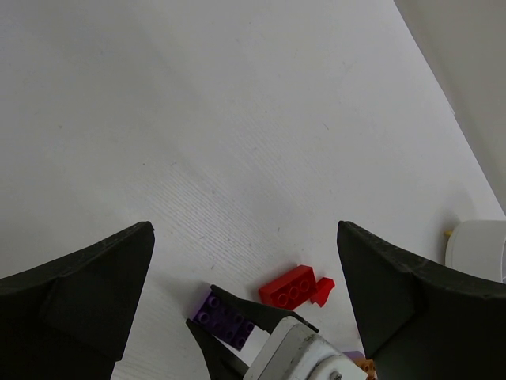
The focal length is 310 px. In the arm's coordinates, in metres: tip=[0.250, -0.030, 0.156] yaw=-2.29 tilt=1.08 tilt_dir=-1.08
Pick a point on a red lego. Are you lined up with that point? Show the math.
Red lego: at (294, 288)
Spot straight below the gripper: (155, 224)
Offset right in the picture ~ 0.143 m
Offset up in the picture ~ -0.070 m
Picture right, in the arm's axes = (cos(yaw), sin(yaw)) = (cos(-2.29), sin(-2.29)) = (-0.659, -0.752)
Picture up, in the arm's axes = (-sin(yaw), cos(yaw)) = (0.752, -0.659)
Move = offset right * picture right + offset up * picture up = 0.143 * (-0.659, -0.752) + (-0.070) * (0.752, -0.659) = (-0.147, -0.061) m
Goal = tip + move = (0.250, -0.030) + (-0.147, -0.061) = (0.103, -0.091) m
Distance to move = sqrt((-0.147)**2 + (-0.061)**2) = 0.159 m
Lined up (within 0.02 m)? 0.159 >= 0.02, so no
